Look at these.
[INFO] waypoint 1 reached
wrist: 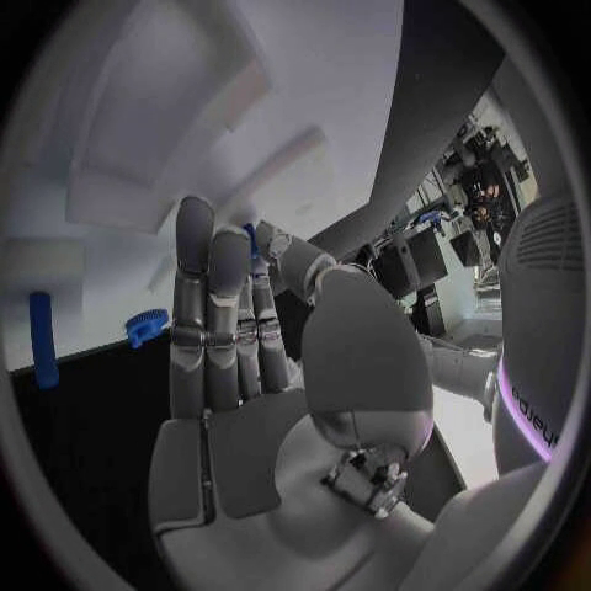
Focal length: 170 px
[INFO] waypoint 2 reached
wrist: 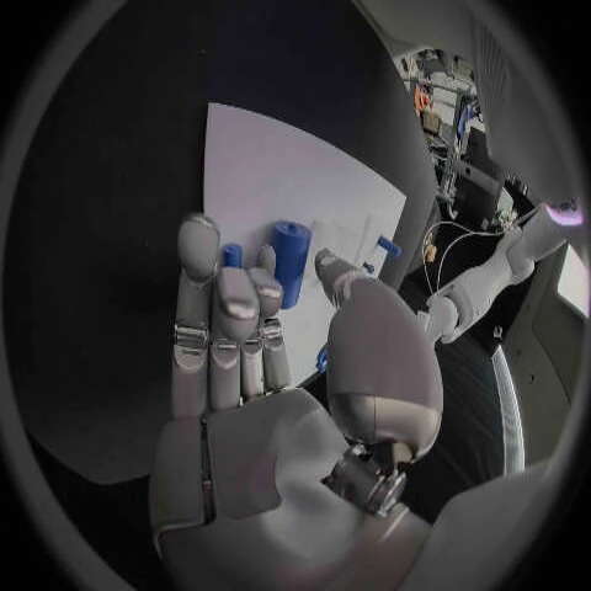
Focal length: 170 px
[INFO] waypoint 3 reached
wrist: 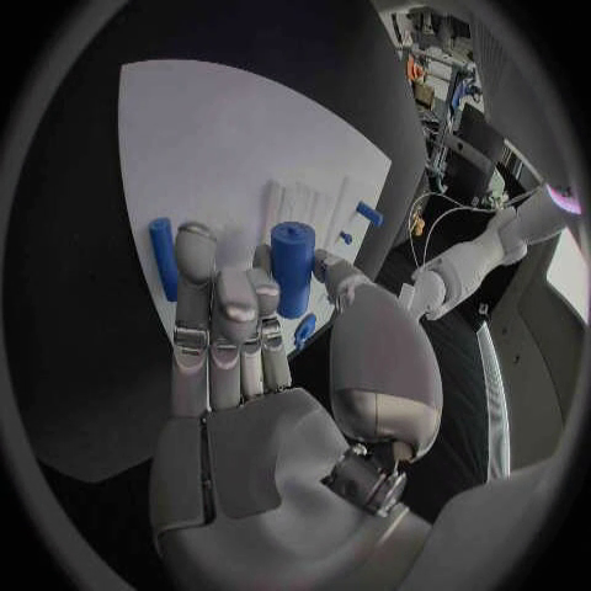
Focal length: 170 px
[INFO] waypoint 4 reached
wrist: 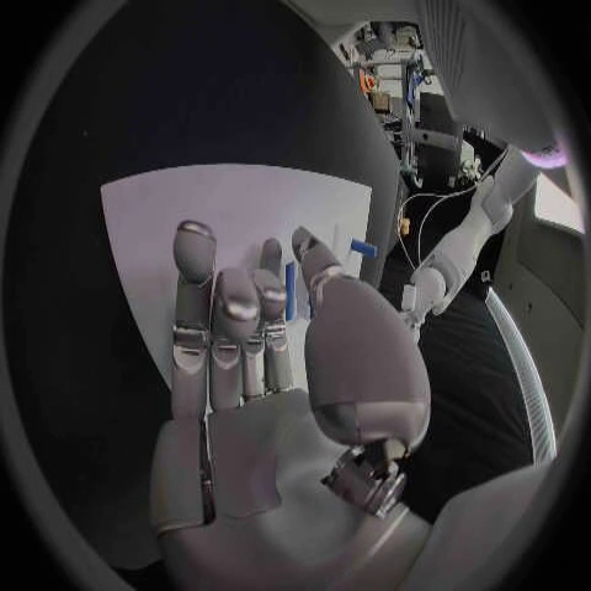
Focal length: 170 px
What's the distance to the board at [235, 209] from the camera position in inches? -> Around 4.3 in.
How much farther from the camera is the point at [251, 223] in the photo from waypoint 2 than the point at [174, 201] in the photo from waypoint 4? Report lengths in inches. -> 2.2 in.
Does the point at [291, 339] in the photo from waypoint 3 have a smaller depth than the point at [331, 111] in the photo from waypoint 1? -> No.
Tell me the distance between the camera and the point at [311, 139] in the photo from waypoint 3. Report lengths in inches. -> Around 5.2 in.
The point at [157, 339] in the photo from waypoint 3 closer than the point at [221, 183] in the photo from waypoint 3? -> No.
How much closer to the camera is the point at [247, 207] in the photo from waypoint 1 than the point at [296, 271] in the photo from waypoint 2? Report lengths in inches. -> 1.4 in.
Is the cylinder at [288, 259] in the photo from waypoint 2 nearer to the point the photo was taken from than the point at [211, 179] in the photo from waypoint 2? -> No.
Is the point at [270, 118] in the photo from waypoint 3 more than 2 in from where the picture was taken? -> Yes.
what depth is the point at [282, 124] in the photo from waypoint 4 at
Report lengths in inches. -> Around 4.4 in.
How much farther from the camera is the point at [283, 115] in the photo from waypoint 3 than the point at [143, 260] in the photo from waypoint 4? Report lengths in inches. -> 1.3 in.
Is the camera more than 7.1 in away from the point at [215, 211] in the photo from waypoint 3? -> No.
